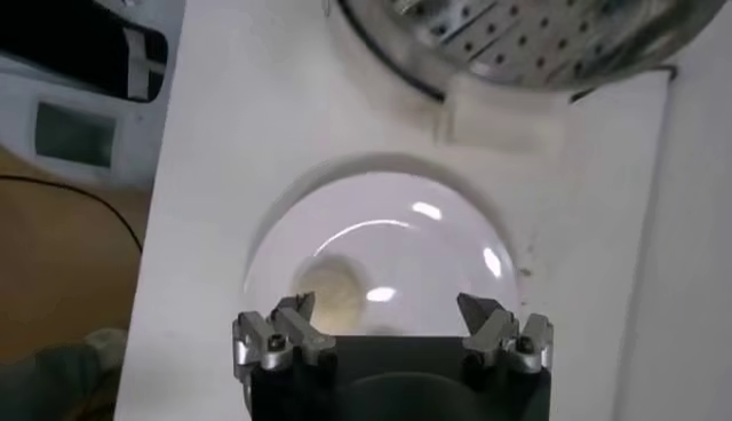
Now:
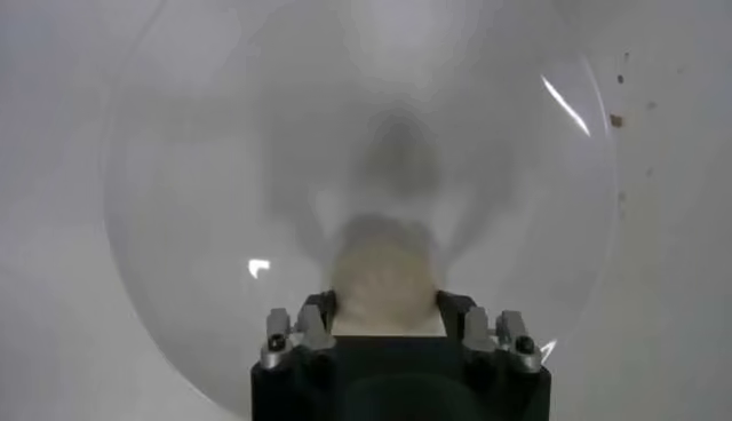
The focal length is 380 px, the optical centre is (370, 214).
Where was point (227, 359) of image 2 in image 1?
hidden
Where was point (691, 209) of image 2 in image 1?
[570, 328]
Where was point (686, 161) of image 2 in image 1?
[568, 299]
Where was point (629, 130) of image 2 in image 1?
[534, 280]
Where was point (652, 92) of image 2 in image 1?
[548, 258]
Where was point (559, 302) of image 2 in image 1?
hidden
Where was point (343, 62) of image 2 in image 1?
[369, 239]
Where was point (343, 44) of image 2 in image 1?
[370, 230]
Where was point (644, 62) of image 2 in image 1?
[544, 241]
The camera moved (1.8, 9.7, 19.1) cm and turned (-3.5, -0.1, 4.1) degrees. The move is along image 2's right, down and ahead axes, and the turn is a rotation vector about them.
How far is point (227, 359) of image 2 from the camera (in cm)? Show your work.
Match in image 1: hidden, so can't triangulate
Depth ≈ 22.8 cm
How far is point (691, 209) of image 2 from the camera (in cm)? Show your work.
Match in image 1: (570, 328)
Lens distortion: small
Corrected for the turn = (570, 328) rotated by (3.5, 0.1, -4.1) degrees = (575, 289)
Shift in x = 575 - 691 = -116 px
Pixels from centre = 575 - 370 = 205 px
Depth = (focal length × move right - pixels from centre × move ahead) / shift = (380 × 1.8 - 205 × 19.1) / (-116) = (684 - 3915.5) / (-116) = -3231.5 / (-116) = 27.9 cm
